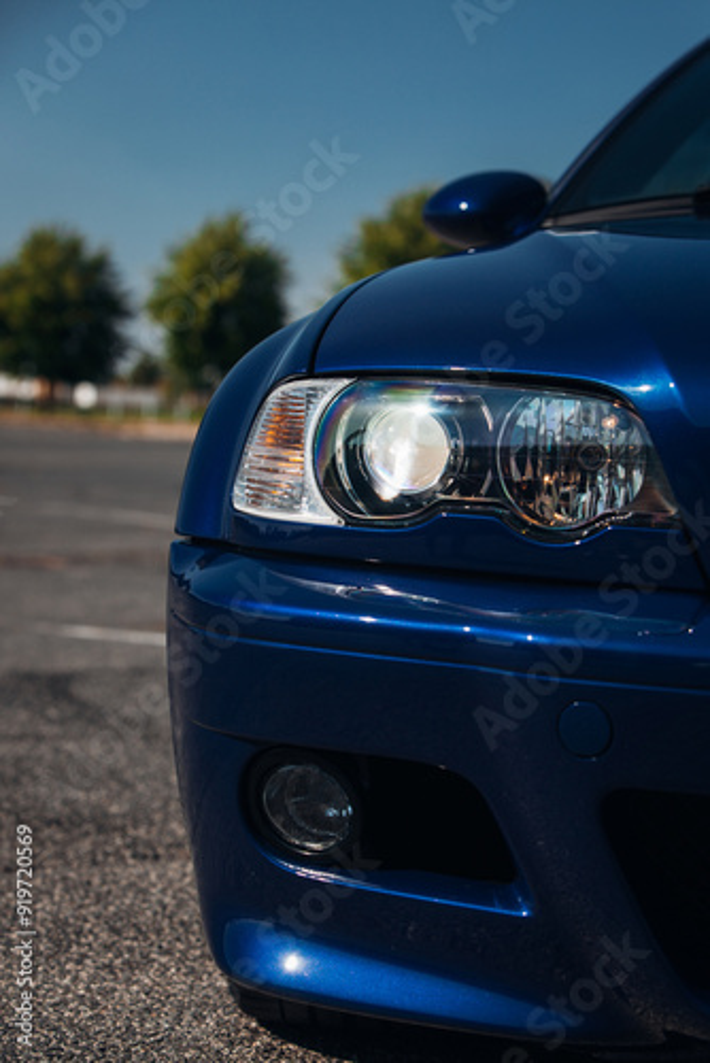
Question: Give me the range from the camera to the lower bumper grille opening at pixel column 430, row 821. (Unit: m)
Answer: The camera is separated from the lower bumper grille opening at pixel column 430, row 821 by 2.00 metres.

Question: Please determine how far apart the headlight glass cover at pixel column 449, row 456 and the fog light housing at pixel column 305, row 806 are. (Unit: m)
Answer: Measured point to point, the headlight glass cover at pixel column 449, row 456 and the fog light housing at pixel column 305, row 806 are 0.45 metres apart.

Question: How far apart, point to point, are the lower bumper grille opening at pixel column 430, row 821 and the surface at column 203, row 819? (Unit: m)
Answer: The lower bumper grille opening at pixel column 430, row 821 and the surface at column 203, row 819 sit about 0.28 metres from each other.

